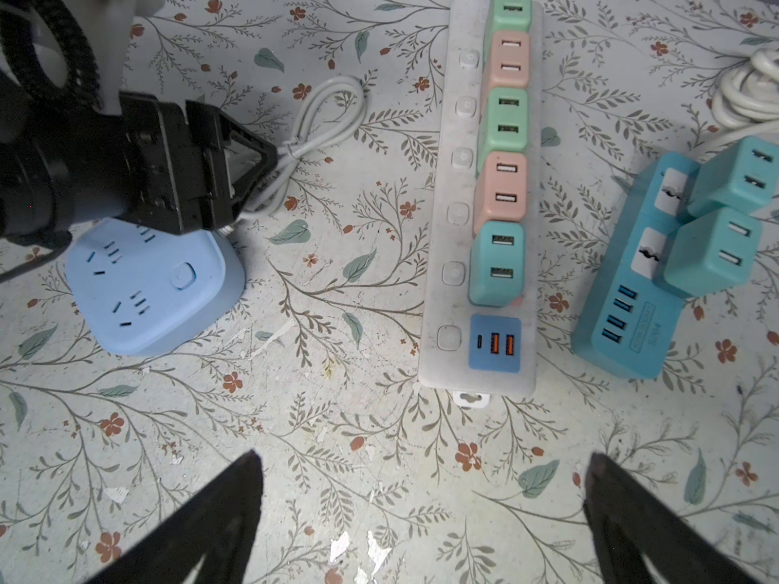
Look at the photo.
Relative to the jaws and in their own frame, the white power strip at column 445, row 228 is 1.7 cm to the right, 1.5 cm up and 16.6 cm forward.
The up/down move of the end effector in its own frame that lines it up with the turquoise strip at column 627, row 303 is 2.5 cm down.
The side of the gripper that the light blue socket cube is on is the left.
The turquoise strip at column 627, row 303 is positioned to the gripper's right.
